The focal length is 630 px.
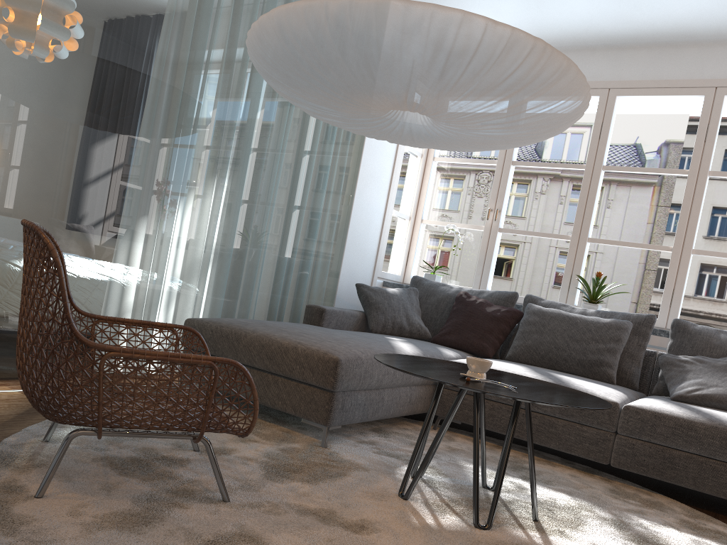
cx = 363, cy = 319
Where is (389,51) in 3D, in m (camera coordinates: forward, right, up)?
(2.13, 0.09, 0.91)

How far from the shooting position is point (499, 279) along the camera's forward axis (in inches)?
2484

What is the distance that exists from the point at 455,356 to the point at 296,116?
176cm

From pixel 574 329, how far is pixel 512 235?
6092 centimetres

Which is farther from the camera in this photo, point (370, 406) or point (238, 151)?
point (238, 151)

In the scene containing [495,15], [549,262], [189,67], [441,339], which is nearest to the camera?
[189,67]

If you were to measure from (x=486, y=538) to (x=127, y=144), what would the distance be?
2.32 meters

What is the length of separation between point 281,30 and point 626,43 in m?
3.26

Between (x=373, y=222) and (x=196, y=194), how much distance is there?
1778mm

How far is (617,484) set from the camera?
3.02 m

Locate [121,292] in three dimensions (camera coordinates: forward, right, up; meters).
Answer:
(3.04, -1.17, 0.13)

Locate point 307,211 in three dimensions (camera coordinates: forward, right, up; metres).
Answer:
(4.11, -0.37, 0.71)

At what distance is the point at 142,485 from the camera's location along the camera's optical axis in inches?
73.5

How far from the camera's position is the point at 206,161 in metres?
3.33

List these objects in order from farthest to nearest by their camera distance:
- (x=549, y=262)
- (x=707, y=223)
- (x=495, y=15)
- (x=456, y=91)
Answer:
(x=549, y=262) > (x=707, y=223) > (x=495, y=15) > (x=456, y=91)

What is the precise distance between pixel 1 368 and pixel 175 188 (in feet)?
3.88

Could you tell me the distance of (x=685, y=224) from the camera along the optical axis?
4.25m

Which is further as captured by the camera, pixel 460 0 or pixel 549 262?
pixel 549 262

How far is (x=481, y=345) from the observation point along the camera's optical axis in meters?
3.98

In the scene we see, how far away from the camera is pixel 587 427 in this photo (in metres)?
3.05

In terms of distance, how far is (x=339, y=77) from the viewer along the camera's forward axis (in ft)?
7.75

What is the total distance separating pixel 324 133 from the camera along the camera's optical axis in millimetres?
4120

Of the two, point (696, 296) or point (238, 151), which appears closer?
point (238, 151)
